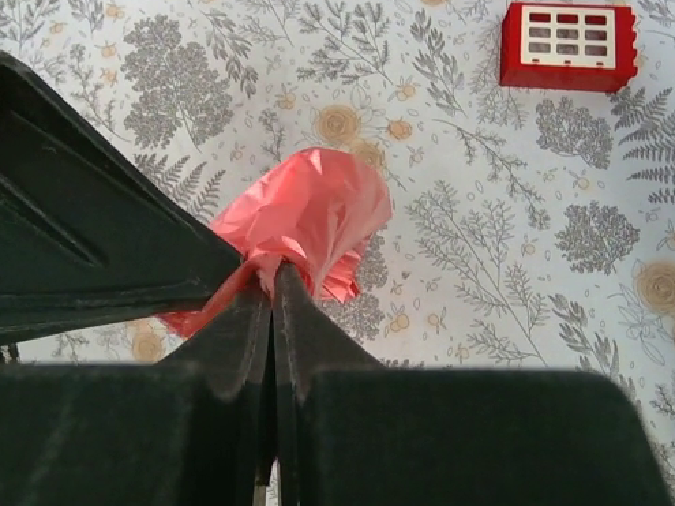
**In this image, is the small red box at <558, 47> narrower than 4 cm? Reply YES or NO.**
NO

**Find the depth of the small red box at <558, 47>. Tell me briefly.**
43.7 cm or so.

